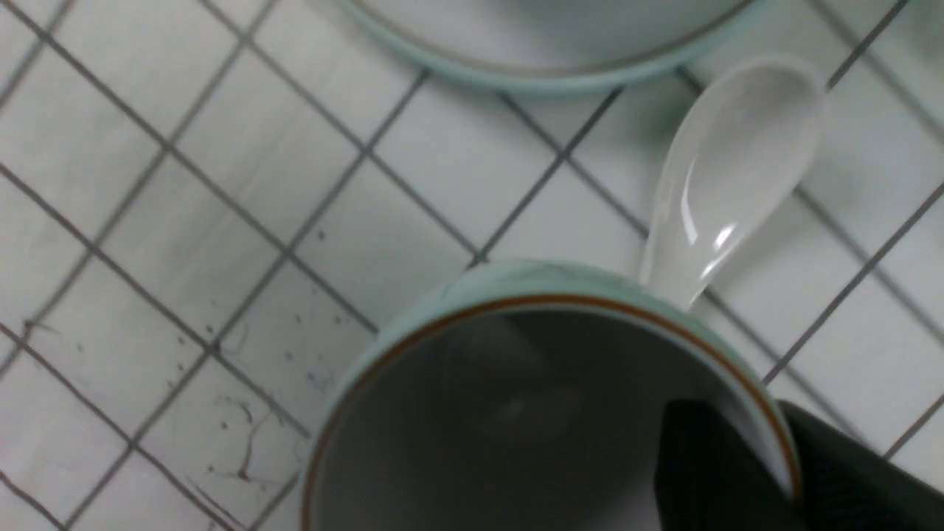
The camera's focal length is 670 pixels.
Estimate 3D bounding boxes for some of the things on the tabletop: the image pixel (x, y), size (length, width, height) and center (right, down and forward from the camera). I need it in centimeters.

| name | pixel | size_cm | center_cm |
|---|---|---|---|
| white ceramic spoon | [743, 146] | [7.2, 3.9, 3.1] | [7.3, -2.3, 19.7] |

